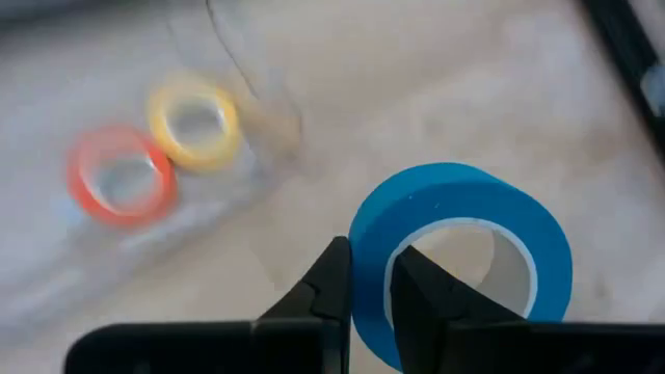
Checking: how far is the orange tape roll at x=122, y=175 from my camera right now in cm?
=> Around 21.9 centimetres.
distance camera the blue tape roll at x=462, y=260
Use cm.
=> 32.5 centimetres from the camera.
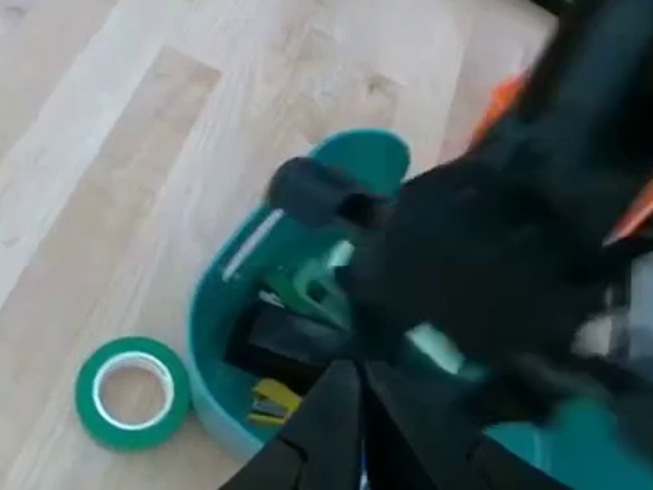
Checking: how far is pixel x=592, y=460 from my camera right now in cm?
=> Around 36.9 centimetres.
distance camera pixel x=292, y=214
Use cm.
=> 23.6 centimetres from the camera.
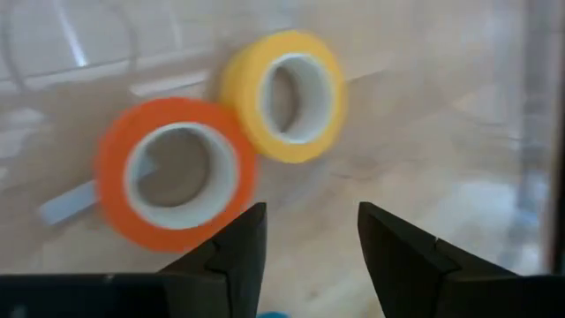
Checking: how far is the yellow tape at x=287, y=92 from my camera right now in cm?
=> Around 16.5 centimetres.
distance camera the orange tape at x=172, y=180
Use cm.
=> 13.5 centimetres from the camera.
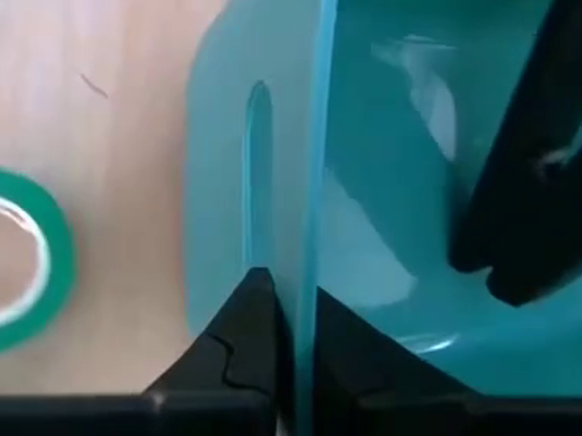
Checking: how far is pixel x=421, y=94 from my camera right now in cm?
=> Around 22.6 centimetres.
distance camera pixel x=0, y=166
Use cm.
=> 17.6 centimetres from the camera.
